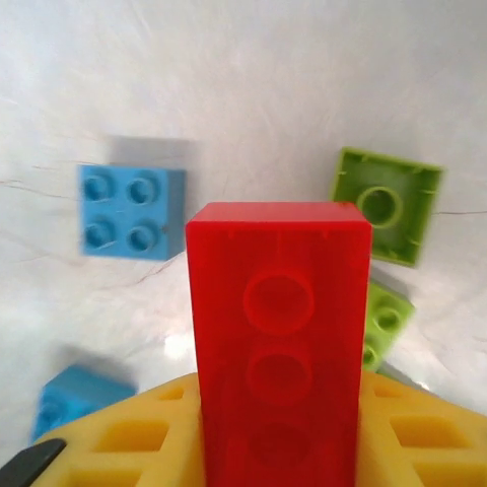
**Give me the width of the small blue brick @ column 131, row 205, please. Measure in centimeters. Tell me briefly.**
I'd say 3.4 centimeters.

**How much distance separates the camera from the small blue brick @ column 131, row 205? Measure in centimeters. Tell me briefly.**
13.5 centimeters or so.

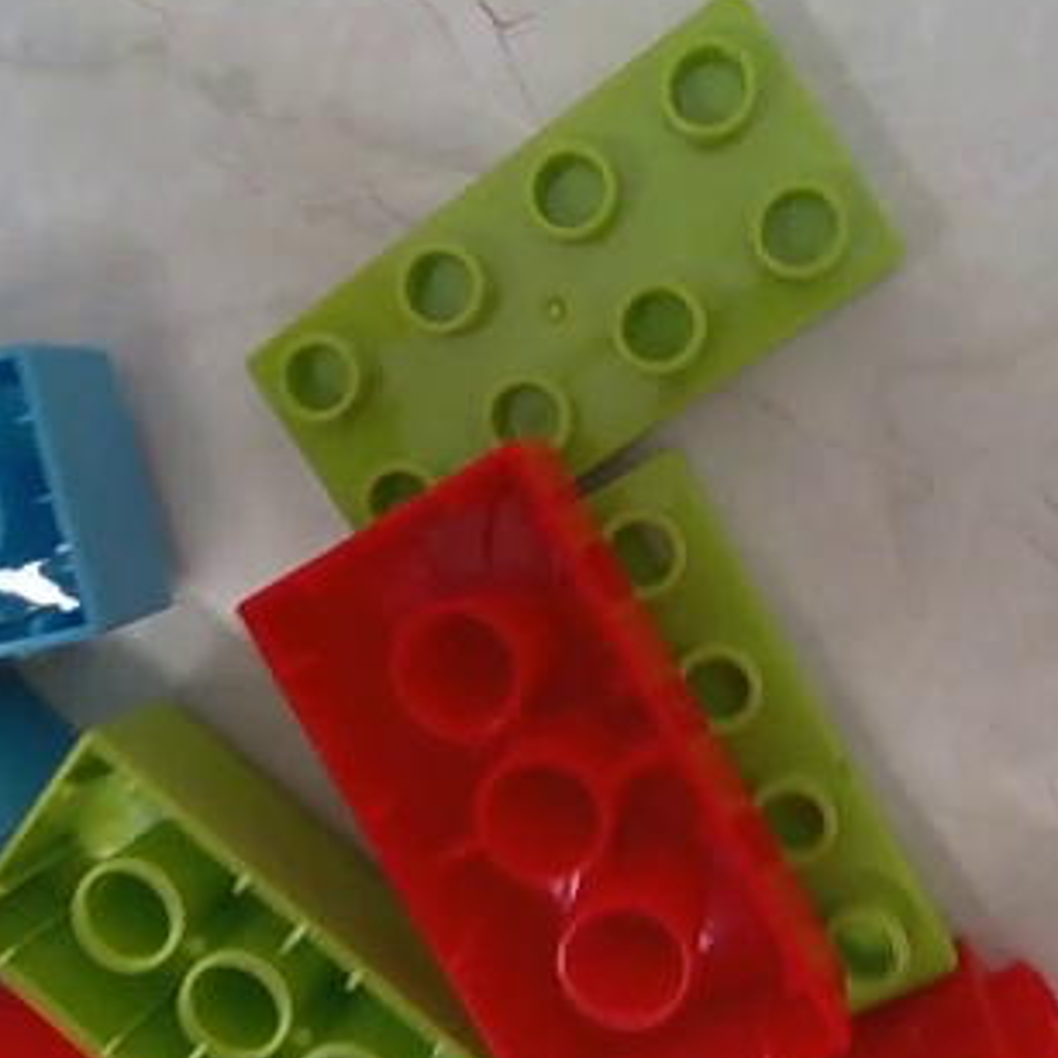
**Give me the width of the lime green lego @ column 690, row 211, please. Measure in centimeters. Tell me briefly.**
I'd say 3.1 centimeters.

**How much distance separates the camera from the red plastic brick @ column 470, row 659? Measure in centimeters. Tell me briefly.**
13.0 centimeters or so.

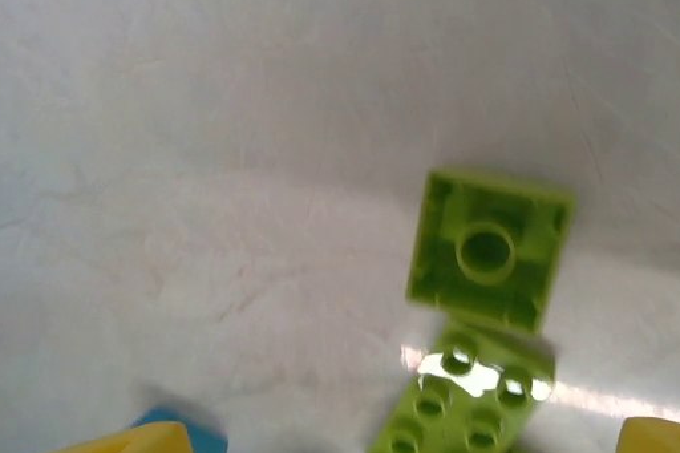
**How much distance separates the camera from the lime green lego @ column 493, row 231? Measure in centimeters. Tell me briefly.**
11.6 centimeters or so.

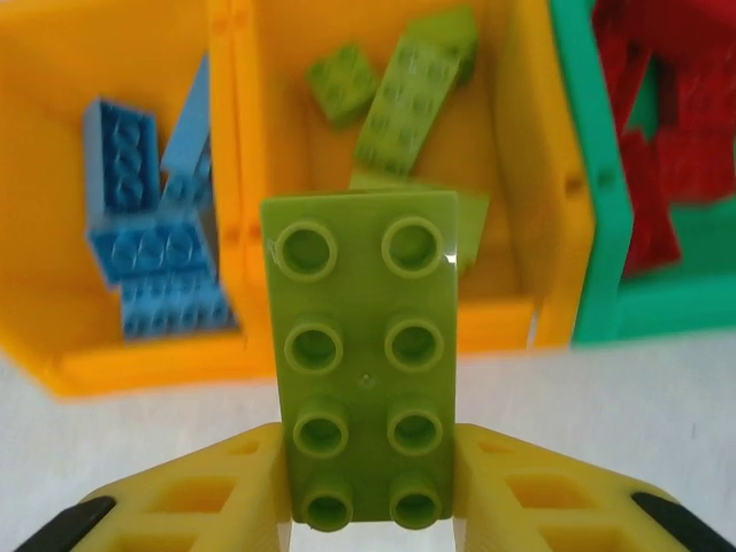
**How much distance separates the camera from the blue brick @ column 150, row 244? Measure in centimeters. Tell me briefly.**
21.2 centimeters or so.

